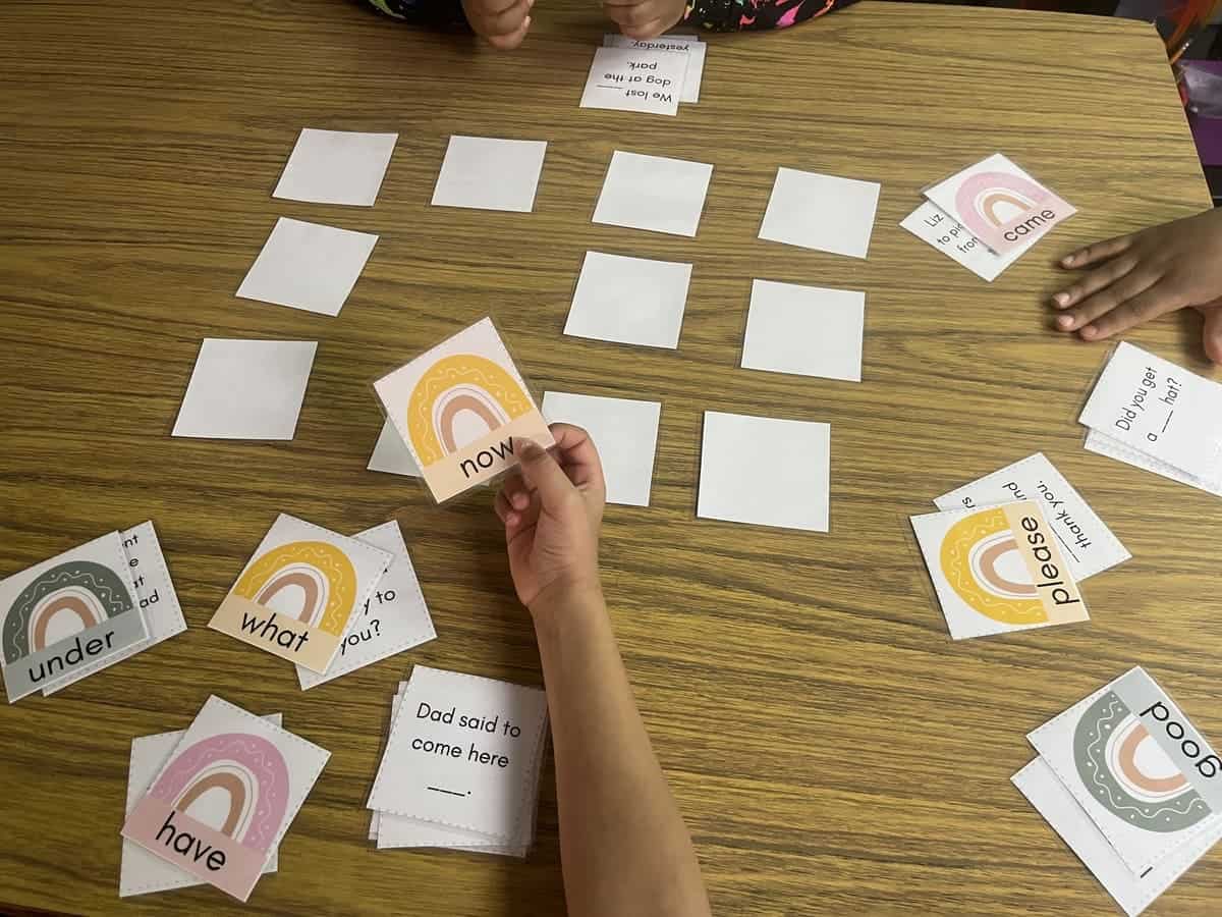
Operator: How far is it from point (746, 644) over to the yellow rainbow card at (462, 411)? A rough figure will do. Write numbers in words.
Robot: eight inches
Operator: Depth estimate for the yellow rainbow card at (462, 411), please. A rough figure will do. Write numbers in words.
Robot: twenty-four inches
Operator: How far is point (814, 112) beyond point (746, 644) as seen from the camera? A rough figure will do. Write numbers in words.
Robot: eight inches
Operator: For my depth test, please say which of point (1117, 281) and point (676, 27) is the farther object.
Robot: point (676, 27)
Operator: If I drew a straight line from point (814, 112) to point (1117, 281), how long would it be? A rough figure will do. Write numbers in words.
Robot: nine inches
